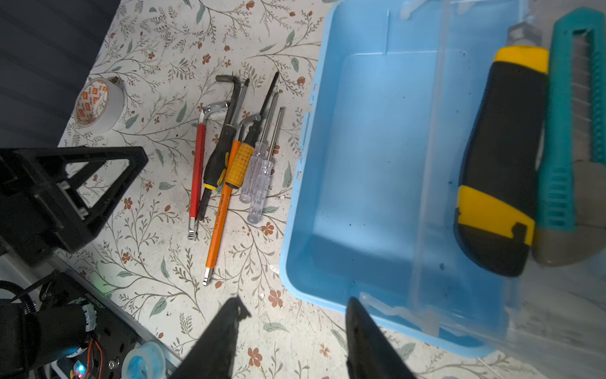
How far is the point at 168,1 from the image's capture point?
40.2cm

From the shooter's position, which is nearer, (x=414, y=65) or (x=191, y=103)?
(x=414, y=65)

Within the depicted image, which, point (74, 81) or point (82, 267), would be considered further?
point (74, 81)

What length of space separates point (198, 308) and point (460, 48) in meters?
0.415

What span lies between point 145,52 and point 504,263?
55.7cm

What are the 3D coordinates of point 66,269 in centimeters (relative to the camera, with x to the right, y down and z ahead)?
(-39.5, 12.5, 36.3)

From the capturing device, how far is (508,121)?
14.9 cm

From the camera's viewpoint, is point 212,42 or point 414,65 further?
point 212,42

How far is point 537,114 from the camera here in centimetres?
14.6

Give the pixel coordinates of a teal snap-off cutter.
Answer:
[575, 131]

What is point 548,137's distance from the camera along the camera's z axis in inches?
5.80

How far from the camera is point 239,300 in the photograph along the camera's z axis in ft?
0.898

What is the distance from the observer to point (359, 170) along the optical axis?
25.6 centimetres

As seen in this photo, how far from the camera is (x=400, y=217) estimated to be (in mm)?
237

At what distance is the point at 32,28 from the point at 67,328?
19.30 inches

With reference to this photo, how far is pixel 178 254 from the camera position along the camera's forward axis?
1.010 ft

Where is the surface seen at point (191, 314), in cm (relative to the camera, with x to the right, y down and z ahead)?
(-14.2, 14.9, 28.7)

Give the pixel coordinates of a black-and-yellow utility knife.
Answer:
[502, 152]

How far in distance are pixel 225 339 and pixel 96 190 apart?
447 millimetres
